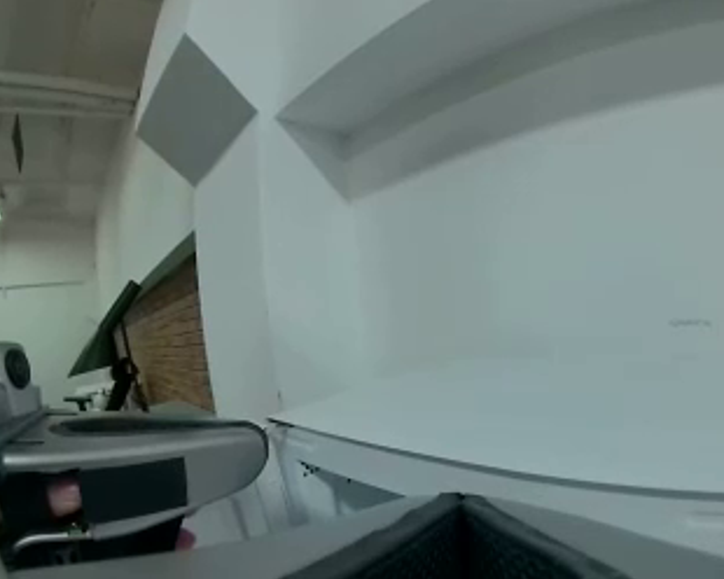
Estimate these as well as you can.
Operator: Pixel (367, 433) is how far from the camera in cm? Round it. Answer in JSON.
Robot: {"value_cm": 22}
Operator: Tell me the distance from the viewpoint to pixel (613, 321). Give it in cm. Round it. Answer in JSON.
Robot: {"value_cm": 36}
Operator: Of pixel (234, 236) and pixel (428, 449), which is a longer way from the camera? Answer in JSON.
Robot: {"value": "pixel (234, 236)"}
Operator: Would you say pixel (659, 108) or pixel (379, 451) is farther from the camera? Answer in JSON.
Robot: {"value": "pixel (659, 108)"}
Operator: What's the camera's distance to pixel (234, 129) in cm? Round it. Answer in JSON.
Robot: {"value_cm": 72}
